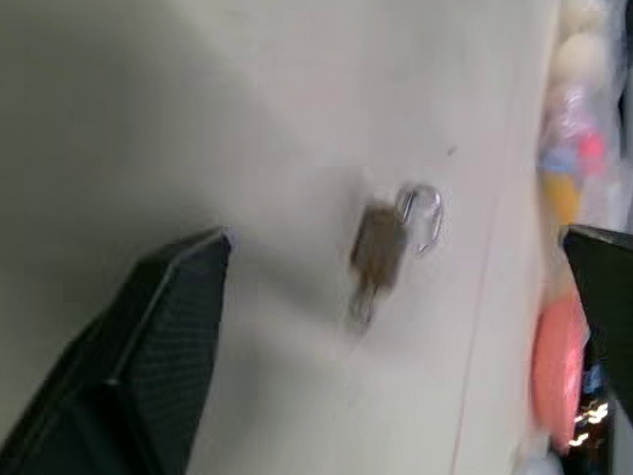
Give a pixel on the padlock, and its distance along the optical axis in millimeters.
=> [378, 247], 149 millimetres
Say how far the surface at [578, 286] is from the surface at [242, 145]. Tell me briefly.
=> Straight-line distance, the surface at [578, 286] to the surface at [242, 145]: 79 millimetres.
